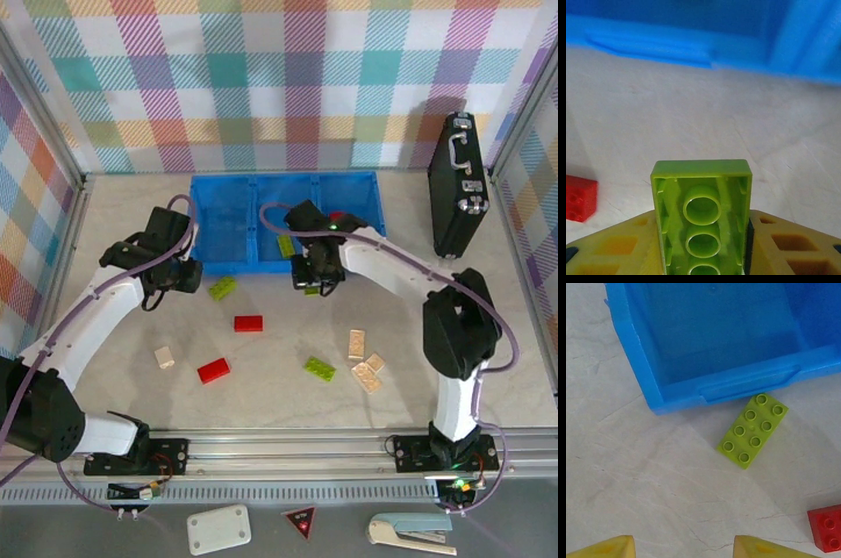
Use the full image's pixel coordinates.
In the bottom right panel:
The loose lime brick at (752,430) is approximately 0.031 m in width.
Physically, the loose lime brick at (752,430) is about 0.064 m in length.
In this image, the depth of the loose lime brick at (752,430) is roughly 0.226 m.
